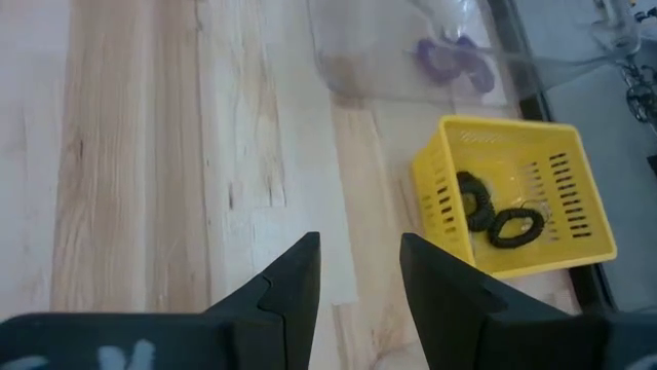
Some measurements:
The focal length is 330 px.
closest to fingertips between the black spring keychain located at (x=479, y=219) and the yellow tray located at (x=526, y=157): The black spring keychain
